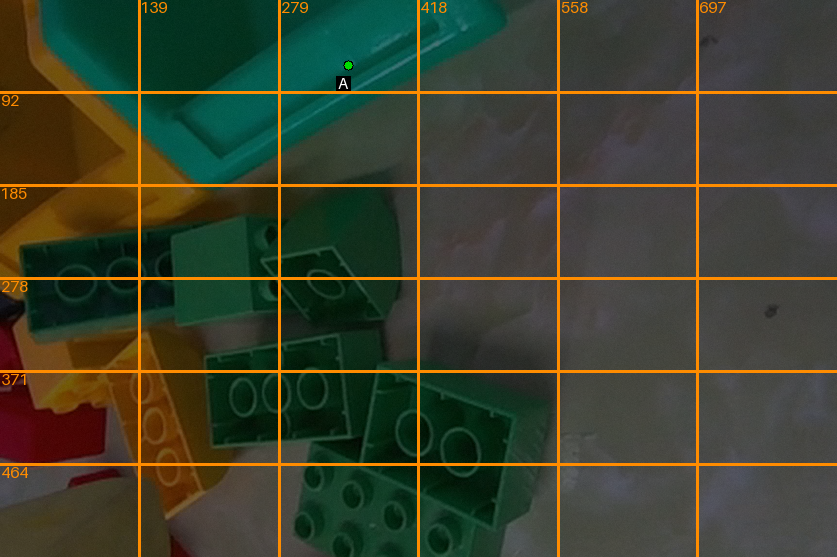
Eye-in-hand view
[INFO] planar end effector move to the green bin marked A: 43 millimetres to the left and 19 millimetres up
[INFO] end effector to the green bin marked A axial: 146 millimetres
